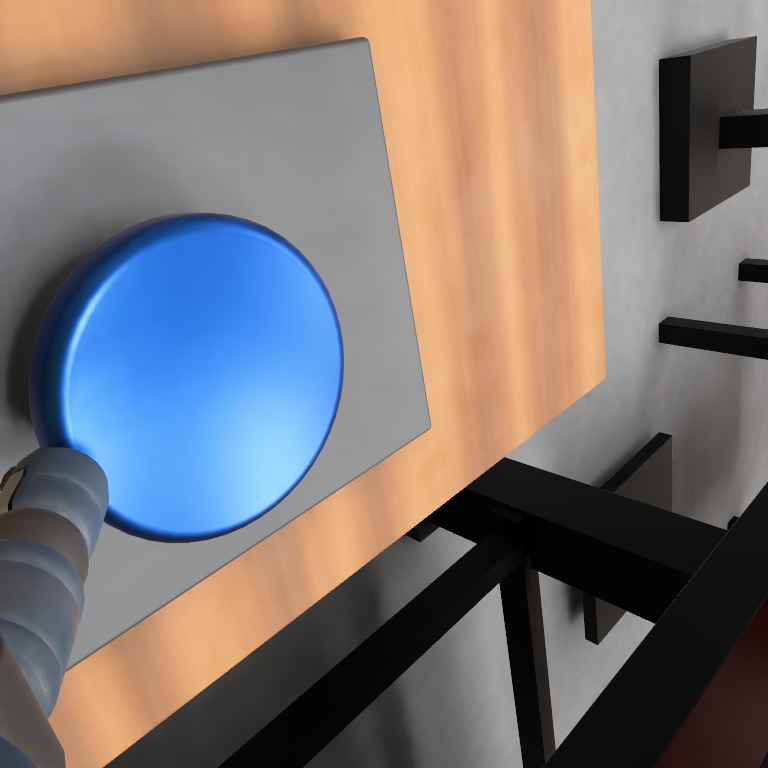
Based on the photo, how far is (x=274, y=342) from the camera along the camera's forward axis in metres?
0.161

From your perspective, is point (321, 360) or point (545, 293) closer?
point (321, 360)

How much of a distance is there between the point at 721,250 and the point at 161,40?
7.689ft

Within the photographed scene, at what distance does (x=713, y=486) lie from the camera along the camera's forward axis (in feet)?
8.446

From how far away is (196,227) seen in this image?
0.143 m

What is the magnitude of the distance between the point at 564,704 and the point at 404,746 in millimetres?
726

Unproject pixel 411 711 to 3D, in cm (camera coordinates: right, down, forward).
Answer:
(6.0, 71.2, 152.8)

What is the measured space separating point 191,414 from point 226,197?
61 mm

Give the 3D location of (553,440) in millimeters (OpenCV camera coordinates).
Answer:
(415, 138, 1721)

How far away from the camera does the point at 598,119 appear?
1584 mm

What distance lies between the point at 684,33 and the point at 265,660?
1.764m

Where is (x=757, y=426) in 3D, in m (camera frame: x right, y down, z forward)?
(1.485, 0.169, 2.792)

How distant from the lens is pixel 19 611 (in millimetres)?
90

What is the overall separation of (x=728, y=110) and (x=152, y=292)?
2092 millimetres

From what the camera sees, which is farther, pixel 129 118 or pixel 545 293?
pixel 545 293

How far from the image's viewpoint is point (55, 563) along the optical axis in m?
0.102

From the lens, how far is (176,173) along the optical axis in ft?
0.553

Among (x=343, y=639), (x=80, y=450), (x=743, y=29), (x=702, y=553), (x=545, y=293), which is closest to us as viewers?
(x=80, y=450)

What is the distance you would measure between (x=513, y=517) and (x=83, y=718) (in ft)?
3.360

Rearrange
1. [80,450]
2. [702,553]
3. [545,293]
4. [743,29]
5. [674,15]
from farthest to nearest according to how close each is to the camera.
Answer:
[743,29]
[674,15]
[702,553]
[545,293]
[80,450]

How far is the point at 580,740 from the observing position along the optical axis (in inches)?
23.56

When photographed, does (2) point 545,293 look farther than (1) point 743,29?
No

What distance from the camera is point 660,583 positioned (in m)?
1.012
